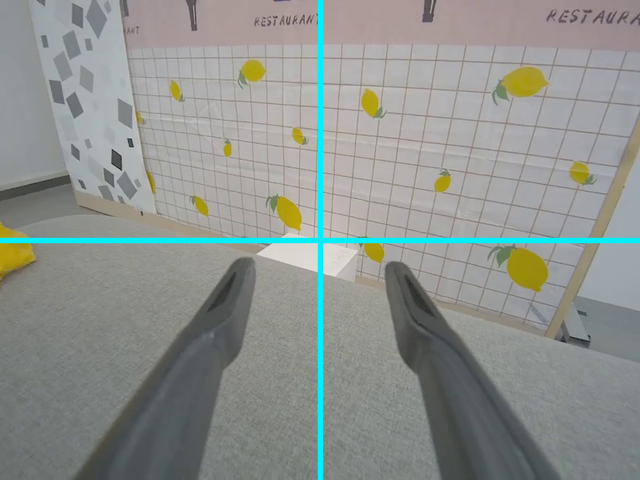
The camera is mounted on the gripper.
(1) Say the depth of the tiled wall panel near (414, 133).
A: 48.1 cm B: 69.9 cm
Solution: B
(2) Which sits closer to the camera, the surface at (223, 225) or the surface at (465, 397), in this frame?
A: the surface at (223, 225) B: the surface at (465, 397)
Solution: B
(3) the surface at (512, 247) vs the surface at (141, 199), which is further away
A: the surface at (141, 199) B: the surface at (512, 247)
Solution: A
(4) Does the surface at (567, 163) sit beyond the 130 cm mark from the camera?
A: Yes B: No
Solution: B
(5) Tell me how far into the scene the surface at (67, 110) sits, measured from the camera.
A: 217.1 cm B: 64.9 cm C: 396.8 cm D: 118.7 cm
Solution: D
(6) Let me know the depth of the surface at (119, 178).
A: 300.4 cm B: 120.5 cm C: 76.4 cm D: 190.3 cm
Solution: B
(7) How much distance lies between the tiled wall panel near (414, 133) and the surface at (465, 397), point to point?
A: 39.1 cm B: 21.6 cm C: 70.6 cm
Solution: C
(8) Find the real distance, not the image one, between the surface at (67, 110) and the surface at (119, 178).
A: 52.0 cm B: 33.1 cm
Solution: B
